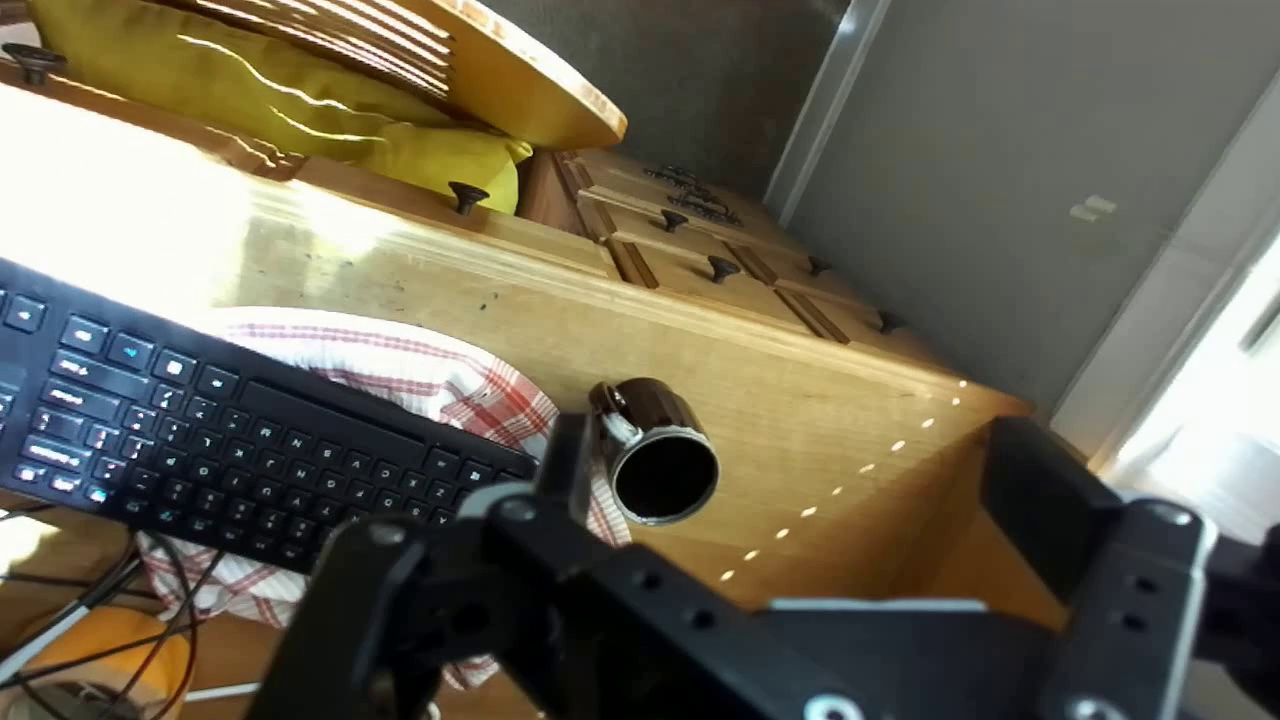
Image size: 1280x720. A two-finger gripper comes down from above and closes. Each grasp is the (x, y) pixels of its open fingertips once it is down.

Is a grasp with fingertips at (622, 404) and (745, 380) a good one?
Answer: No

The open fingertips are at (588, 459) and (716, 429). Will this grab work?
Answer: Yes

